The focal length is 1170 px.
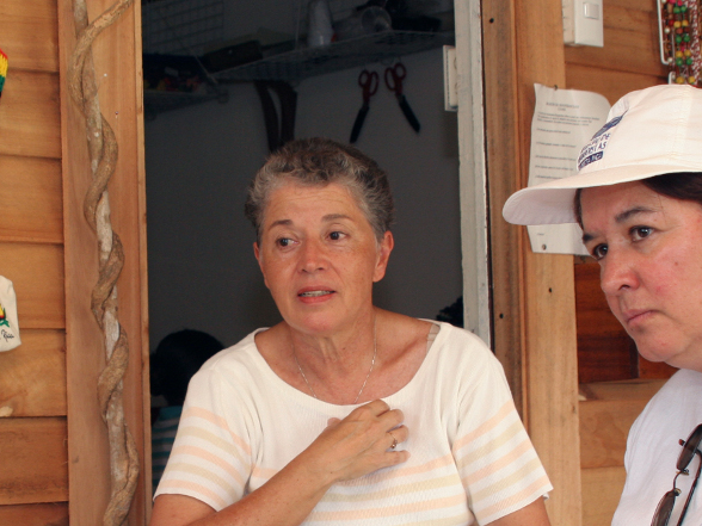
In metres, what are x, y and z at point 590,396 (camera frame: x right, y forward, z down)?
(0.55, 2.79, 0.31)

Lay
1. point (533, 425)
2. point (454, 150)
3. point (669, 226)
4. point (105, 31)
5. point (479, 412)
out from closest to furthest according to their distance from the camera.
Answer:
point (669, 226)
point (479, 412)
point (105, 31)
point (533, 425)
point (454, 150)

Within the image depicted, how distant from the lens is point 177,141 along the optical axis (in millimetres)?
4853

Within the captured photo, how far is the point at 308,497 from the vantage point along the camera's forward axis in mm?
1684

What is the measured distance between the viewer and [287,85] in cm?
458

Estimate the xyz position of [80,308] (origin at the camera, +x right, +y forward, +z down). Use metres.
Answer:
(-0.50, 2.12, 0.08)

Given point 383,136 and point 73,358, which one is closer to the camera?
point 73,358

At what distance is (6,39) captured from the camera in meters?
2.12

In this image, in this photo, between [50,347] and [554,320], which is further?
[554,320]

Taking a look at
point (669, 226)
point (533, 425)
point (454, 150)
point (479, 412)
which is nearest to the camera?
point (669, 226)

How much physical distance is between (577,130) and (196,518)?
1.42m

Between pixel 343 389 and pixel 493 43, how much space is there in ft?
3.66

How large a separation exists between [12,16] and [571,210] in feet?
3.88

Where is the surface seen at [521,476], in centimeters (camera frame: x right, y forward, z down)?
(26, 182, 33)

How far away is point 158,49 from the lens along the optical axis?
4.80m

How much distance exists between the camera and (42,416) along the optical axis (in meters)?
2.09

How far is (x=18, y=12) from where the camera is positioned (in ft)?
7.04

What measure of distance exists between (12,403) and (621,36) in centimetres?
172

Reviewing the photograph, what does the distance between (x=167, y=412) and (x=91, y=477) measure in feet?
3.81

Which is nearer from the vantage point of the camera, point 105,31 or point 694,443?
point 694,443

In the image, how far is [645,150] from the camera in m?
1.21

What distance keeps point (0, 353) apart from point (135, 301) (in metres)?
0.28

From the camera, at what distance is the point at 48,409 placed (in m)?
2.09
